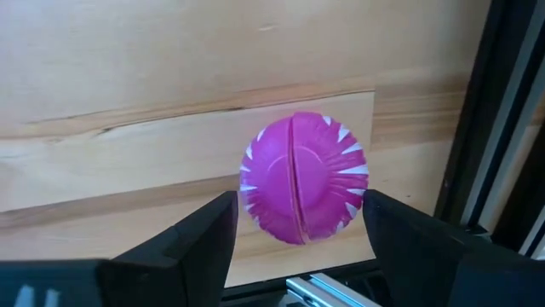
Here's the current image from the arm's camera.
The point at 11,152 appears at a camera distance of 12.4 cm.
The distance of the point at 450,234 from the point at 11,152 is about 17.5 cm.
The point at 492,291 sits 5.0 cm from the camera.
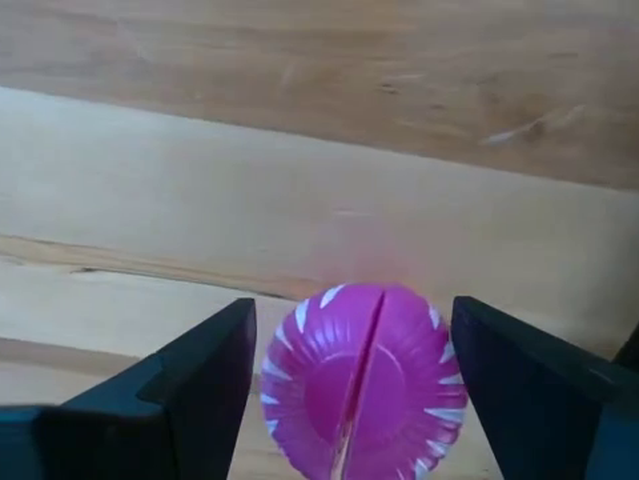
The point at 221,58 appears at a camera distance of 10.5 cm.
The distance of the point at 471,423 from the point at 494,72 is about 12.9 cm.
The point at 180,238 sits 12.9 cm from the camera.
